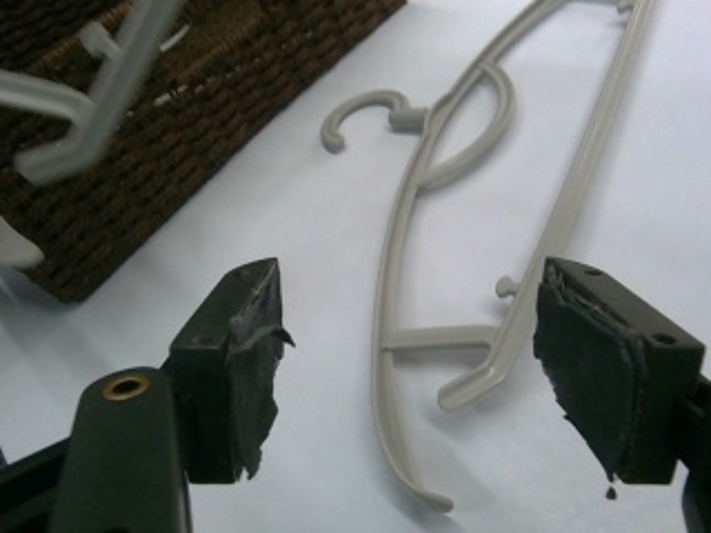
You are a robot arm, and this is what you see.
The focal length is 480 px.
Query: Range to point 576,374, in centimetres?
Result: ~9 centimetres
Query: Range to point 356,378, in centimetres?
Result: ~22 centimetres
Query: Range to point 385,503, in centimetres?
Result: ~19 centimetres
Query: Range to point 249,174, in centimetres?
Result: ~35 centimetres
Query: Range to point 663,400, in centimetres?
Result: ~7 centimetres
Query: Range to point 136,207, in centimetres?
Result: ~32 centimetres
